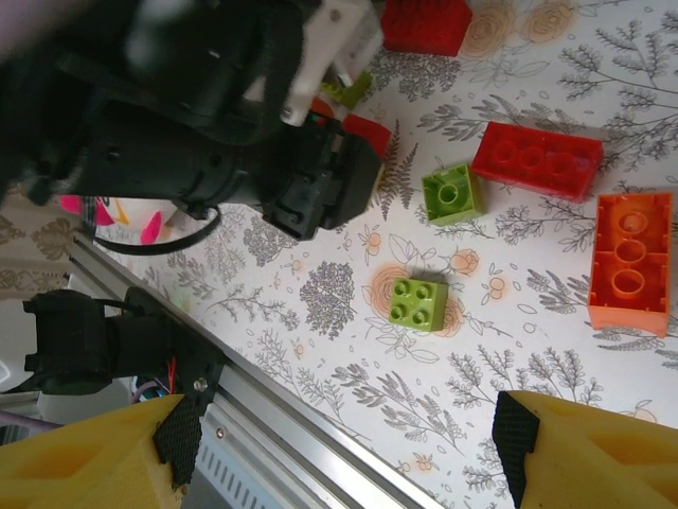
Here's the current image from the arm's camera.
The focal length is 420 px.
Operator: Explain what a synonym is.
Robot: A synonym is a word that means the same or nearly the same as another word.
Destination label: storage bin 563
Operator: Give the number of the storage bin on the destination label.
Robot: 563
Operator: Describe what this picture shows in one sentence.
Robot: A black robot arm and yellow gripper fingers are seen over a white surface with a plant and flower pattern, where red, green and orange toy bricks are scattered.
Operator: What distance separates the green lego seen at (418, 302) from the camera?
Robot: about 27.0 centimeters
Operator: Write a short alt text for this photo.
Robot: Robot arm above colorful toy bricks
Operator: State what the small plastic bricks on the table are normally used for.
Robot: Building toy structures
